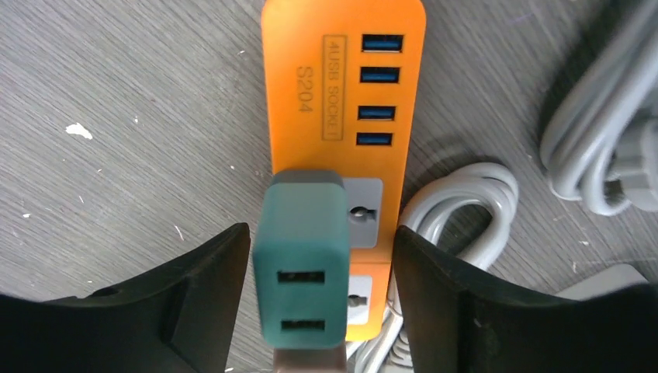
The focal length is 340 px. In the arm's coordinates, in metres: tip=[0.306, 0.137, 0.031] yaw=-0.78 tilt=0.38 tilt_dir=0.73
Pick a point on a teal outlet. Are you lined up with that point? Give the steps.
Teal outlet: at (303, 235)
Where the gripper would land: (318, 231)
Offset right in the image: about -0.004 m
Offset up in the image: about 0.031 m
Image right, in the arm's axes = (cos(yaw), sin(yaw)) = (cos(-0.78), sin(-0.78)) = (0.711, -0.703)
Image up, in the arm's axes = (-sin(yaw), cos(yaw)) = (0.703, 0.711)
Move = offset right * image right + offset up * image up = -0.004 * (0.711, -0.703) + 0.031 * (0.703, 0.711) = (0.019, 0.025) m
Target = tip + move = (0.306, 0.137) + (0.019, 0.025) = (0.325, 0.162) m
Distance to move = sqrt(0.019^2 + 0.025^2) = 0.031 m
Lined up (within 0.02 m)? 0.031 >= 0.02, so no
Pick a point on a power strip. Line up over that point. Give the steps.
Power strip: at (344, 44)
Where the gripper would land: (318, 231)
Offset right in the image: about 0.009 m
Offset up in the image: about 0.078 m
Image right, in the arm's axes = (cos(yaw), sin(yaw)) = (cos(-0.78), sin(-0.78)) = (0.711, -0.703)
Image up, in the arm's axes = (-sin(yaw), cos(yaw)) = (0.703, 0.711)
Move = offset right * image right + offset up * image up = 0.009 * (0.711, -0.703) + 0.078 * (0.703, 0.711) = (0.061, 0.049) m
Target = tip + move = (0.306, 0.137) + (0.061, 0.049) = (0.367, 0.186) m
Distance to move = sqrt(0.061^2 + 0.049^2) = 0.078 m
Already lined up (within 0.02 m)? 0.078 >= 0.02, so no
